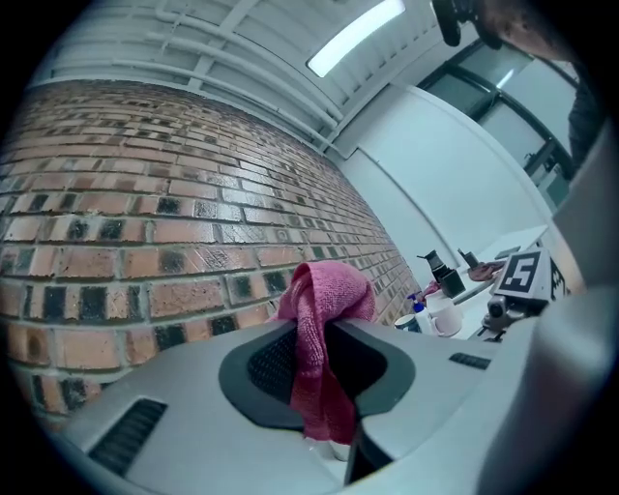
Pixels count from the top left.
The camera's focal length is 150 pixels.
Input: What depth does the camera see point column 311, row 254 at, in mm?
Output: 422 mm
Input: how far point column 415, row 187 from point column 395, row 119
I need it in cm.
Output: 88.7 cm
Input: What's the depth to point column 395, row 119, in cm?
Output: 121.6 cm
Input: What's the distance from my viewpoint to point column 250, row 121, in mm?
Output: 770 mm
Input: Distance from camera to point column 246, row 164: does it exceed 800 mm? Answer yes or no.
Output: no
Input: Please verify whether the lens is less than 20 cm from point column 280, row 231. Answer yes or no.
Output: no
